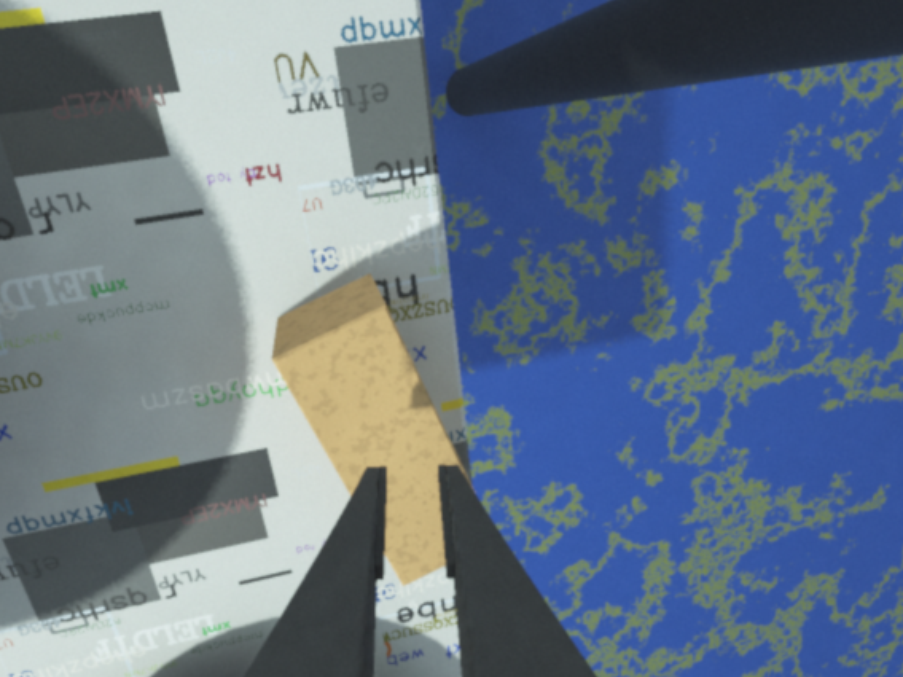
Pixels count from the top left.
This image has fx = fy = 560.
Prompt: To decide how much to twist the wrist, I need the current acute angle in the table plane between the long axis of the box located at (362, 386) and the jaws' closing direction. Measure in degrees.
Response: about 68°

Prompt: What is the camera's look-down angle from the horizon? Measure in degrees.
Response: about 66°

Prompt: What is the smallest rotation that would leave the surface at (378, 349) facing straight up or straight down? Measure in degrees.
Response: about 0°

